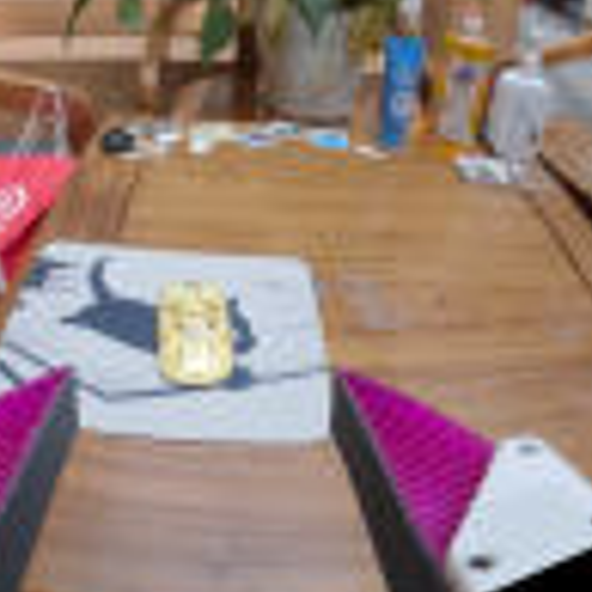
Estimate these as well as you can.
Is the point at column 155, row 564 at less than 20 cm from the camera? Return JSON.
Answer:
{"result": false}
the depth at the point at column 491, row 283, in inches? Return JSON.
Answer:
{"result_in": 21}
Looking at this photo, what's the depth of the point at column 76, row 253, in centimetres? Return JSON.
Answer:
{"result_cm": 48}
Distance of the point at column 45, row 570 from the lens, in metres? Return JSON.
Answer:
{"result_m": 0.26}
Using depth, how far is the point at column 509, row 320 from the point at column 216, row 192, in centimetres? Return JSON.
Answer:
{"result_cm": 35}
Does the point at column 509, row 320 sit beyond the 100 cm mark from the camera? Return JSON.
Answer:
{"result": false}
